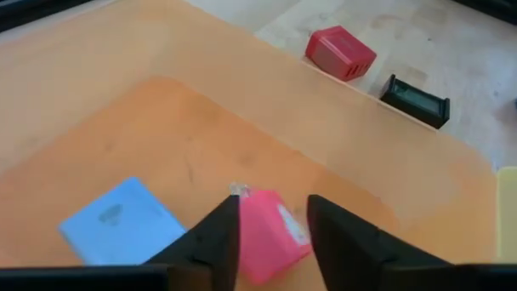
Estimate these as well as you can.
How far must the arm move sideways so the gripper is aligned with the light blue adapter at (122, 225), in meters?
Left by 0.072m
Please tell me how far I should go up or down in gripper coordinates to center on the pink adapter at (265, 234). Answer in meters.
Down by 0.029m
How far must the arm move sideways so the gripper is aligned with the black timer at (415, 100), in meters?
Right by 0.152m
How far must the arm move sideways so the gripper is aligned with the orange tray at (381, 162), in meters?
Right by 0.084m
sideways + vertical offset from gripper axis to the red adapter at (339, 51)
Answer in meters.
Right by 0.080m / up by 0.060m
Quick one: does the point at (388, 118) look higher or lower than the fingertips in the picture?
Higher
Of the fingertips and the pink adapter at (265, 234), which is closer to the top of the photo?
The fingertips
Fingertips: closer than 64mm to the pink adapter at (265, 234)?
Yes
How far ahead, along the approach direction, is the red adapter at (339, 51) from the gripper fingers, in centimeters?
19.3cm
